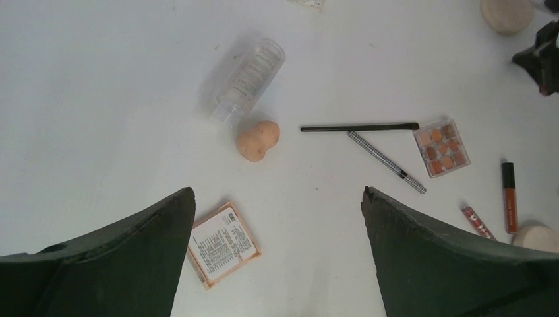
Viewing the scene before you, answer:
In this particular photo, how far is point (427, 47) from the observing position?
0.43 metres

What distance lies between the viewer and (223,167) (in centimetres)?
33.3

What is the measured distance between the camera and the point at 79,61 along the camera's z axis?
0.32 metres

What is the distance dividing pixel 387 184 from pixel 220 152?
0.22 meters

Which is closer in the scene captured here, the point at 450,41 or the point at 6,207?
the point at 6,207

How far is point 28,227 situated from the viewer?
28.1cm

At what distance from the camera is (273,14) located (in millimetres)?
384

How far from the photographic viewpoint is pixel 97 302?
7.0 centimetres

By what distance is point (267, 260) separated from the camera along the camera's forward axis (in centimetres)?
32.6

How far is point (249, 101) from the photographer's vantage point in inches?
12.69

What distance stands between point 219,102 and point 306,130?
0.373 ft

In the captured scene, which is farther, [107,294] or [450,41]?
[450,41]

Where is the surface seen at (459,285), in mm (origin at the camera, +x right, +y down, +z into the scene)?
(43, 31, 68)

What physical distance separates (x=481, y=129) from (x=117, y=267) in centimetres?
50.0

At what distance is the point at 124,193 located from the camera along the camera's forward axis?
0.30 m

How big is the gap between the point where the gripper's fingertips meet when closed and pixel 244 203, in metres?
0.19

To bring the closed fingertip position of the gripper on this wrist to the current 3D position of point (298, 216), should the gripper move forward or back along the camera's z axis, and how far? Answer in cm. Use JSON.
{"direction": "forward", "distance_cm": 19.3}

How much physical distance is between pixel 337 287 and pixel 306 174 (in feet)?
0.46

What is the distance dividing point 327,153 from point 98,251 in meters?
0.31

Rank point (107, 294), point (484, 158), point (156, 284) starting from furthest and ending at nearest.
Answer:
point (484, 158) > point (156, 284) > point (107, 294)

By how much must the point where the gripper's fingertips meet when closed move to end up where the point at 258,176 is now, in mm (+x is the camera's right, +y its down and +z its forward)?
(-26, 2, 191)

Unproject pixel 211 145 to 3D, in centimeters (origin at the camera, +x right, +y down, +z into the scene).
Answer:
(-8.1, -1.7, 33.5)

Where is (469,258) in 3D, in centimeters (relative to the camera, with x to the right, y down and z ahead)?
(4.3, 2.3, 6.4)

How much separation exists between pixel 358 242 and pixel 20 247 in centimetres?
36.2

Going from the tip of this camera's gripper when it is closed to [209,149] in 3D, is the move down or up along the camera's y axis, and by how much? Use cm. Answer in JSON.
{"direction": "up", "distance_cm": 3.0}

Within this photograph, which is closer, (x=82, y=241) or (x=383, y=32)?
(x=82, y=241)

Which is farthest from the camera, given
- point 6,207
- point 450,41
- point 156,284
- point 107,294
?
point 450,41
